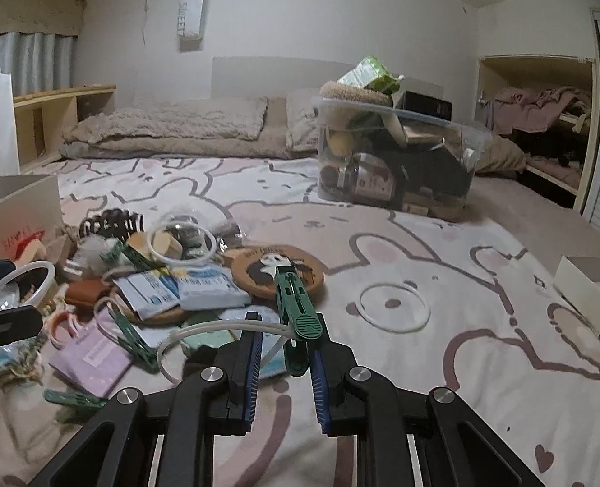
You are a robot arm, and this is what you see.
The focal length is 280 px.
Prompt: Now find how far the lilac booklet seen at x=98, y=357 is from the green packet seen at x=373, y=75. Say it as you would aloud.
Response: Sixty centimetres.

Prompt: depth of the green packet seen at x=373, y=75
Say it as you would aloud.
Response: Forty-six centimetres.

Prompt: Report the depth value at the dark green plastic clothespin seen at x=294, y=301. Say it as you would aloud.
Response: Twelve centimetres.

